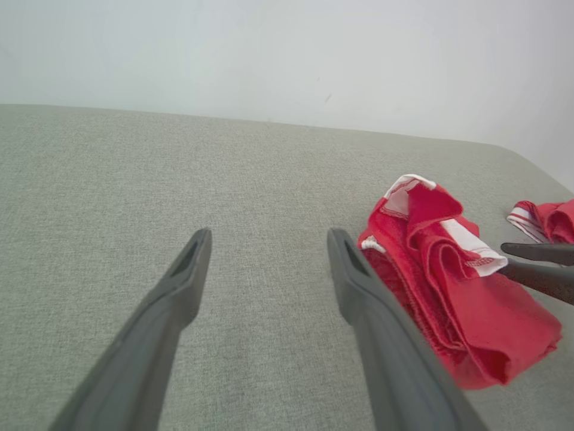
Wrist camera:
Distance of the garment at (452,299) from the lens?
7.3 inches
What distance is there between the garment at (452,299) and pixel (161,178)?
10.0 inches
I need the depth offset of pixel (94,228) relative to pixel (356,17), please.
-11.8 inches
